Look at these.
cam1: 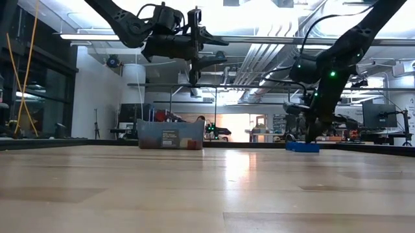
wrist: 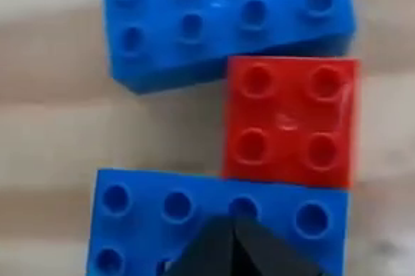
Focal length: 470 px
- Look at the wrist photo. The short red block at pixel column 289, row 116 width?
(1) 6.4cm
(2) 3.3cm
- 2
